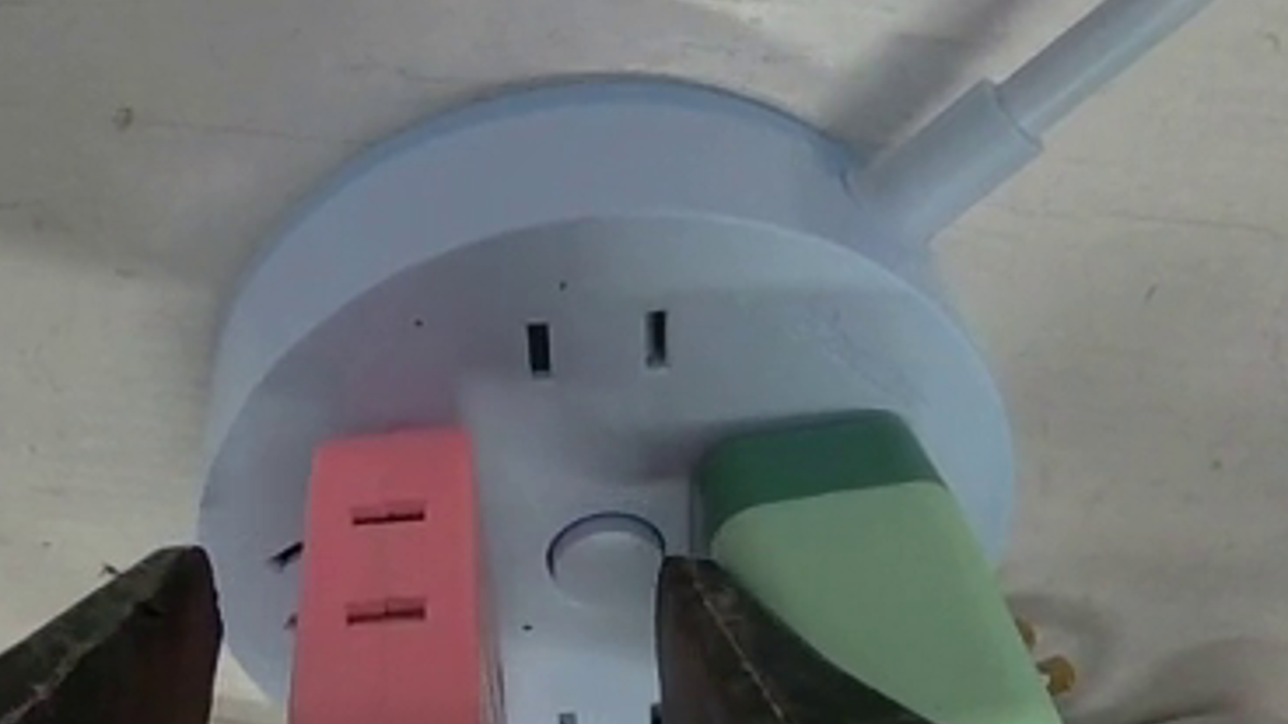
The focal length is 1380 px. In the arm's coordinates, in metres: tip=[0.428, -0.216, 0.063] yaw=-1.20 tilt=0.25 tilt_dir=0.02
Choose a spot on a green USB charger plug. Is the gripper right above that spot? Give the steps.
Green USB charger plug: at (831, 515)
Spot straight below the gripper: (432, 587)
Gap right in the picture ≈ 0.041 m
Gap up in the picture ≈ 0.010 m
Picture right, in the arm's axes = (cos(yaw), sin(yaw)) = (cos(-1.20), sin(-1.20)) = (0.362, -0.932)
Picture up, in the arm's axes = (-sin(yaw), cos(yaw)) = (0.932, 0.362)
Move = gap right * picture right + gap up * picture up = 0.041 * (0.362, -0.932) + 0.010 * (0.932, 0.362) = (0.024, -0.035) m
Goal = tip + move = (0.428, -0.216) + (0.024, -0.035) = (0.452, -0.251) m
Distance to move = sqrt(0.024^2 + (-0.035)^2) = 0.042 m
Lined up (within 0.02 m)? 0.042 >= 0.02, so no
